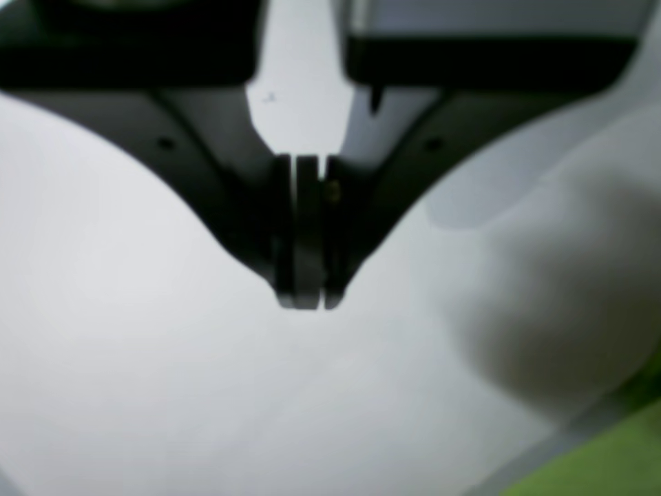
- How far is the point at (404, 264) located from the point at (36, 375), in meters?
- About 0.249 meters.
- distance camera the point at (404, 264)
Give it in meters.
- Estimated at 0.209 meters.
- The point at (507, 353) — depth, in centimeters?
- Somewhere near 21.4 centimeters.
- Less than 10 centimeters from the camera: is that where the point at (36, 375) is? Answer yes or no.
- No
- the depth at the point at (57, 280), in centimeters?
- Approximately 22.2 centimeters.
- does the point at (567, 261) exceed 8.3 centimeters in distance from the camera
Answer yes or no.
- Yes
